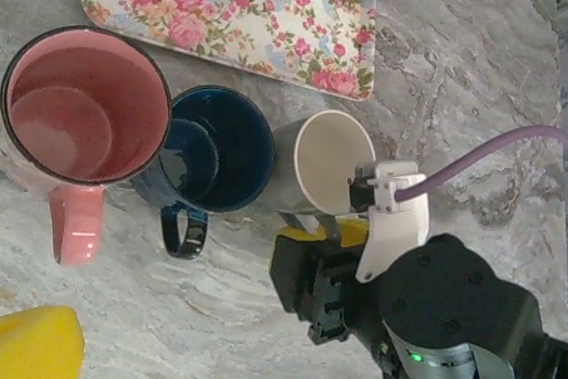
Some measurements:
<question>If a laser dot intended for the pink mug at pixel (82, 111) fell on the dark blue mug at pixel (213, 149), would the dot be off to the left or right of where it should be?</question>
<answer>right</answer>
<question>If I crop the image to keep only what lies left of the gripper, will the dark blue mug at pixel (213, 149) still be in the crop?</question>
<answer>yes</answer>
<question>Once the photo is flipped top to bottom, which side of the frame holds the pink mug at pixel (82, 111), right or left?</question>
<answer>left</answer>
